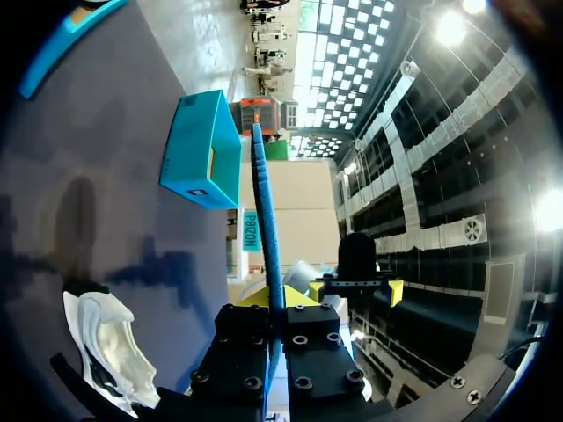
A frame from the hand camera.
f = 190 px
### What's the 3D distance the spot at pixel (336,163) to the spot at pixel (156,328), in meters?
10.16

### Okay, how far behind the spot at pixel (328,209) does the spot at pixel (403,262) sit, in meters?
2.74

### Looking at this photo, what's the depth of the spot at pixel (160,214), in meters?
0.41

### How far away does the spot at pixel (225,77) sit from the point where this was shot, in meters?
3.02

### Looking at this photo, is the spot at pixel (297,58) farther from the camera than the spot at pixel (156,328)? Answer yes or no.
Yes

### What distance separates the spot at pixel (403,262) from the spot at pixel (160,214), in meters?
6.96

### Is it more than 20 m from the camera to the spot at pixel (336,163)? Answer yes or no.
No

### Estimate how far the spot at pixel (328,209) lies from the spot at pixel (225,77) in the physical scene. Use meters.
3.41

